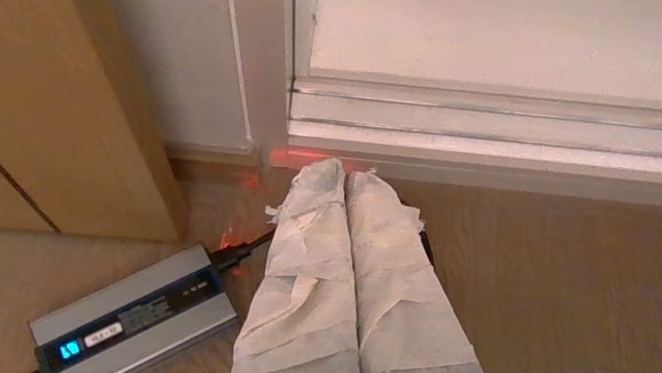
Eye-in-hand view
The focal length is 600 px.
Question: how far away is point [465, 69] from the camera in this shot
Use inches. No need to be exact.
Answer: approximately 33 inches

Question: If I'm looking through this camera, how far away is point [540, 219]? Use inches. No need to be exact.
Answer: approximately 32 inches

Question: Tell me how far into the scene the small silver box at [135, 323] sits, measured from the camera. Use inches. No need to be exact.
Answer: approximately 26 inches

Question: What's the depth of point [235, 183] in this frame? Use inches. No need to be exact.
Answer: approximately 32 inches

Question: How far from the camera would you say point [282, 159] is? Use inches. No need to be exact.
Answer: approximately 32 inches

